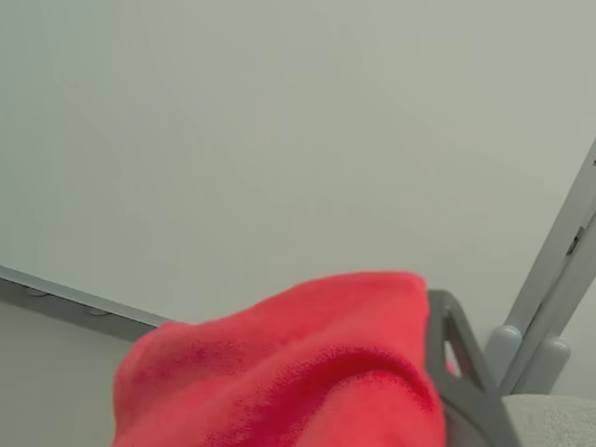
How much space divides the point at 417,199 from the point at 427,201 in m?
0.01

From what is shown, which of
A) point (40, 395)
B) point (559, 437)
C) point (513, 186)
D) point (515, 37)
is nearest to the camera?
point (559, 437)

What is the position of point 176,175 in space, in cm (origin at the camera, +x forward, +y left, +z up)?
(70.2, 14.1, 5.6)

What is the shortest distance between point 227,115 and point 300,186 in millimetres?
114

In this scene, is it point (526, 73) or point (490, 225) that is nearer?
point (526, 73)

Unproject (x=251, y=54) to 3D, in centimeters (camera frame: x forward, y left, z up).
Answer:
(62.1, 4.7, 18.0)

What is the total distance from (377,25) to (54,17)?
35.2 centimetres

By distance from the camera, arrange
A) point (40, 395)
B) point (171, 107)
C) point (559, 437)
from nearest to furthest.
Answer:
point (559, 437) < point (171, 107) < point (40, 395)

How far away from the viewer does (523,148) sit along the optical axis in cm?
58.4

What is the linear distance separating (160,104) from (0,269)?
0.35m

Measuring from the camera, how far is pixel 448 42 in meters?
0.56

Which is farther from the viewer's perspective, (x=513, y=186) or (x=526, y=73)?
(x=513, y=186)

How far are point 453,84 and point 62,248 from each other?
546 mm

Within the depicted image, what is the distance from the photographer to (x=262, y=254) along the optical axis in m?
0.72

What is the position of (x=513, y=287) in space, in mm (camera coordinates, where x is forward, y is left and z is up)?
(650, -266, -79)

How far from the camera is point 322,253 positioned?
0.70 meters

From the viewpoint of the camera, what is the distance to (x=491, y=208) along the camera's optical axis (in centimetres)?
62.0

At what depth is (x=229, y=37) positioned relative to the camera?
0.62 meters

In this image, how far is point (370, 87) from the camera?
1.975 feet

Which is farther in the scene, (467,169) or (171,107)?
(171,107)

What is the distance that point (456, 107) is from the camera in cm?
58.7

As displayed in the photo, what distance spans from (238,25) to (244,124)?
105 millimetres

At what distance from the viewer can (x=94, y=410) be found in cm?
73.5
